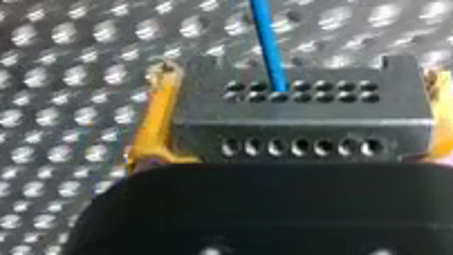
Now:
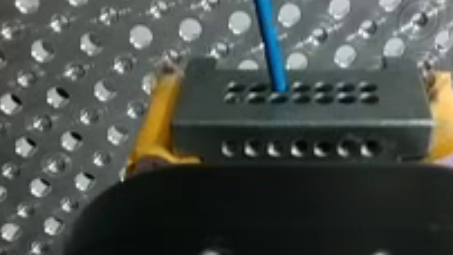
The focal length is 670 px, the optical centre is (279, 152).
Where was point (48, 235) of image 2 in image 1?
hidden
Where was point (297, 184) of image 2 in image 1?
on the gripper
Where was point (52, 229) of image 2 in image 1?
hidden
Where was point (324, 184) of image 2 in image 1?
on the gripper
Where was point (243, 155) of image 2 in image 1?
moved
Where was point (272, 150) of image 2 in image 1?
moved
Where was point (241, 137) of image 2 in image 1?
moved
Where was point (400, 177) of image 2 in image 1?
on the gripper
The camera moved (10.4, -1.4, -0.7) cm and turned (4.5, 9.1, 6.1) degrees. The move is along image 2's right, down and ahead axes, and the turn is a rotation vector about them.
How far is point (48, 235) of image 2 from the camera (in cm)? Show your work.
In image 1: hidden, so can't triangulate
Depth ≈ 31.0 cm
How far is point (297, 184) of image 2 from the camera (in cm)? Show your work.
In image 1: it moves with the camera, so can't triangulate
Depth ≈ 7.8 cm
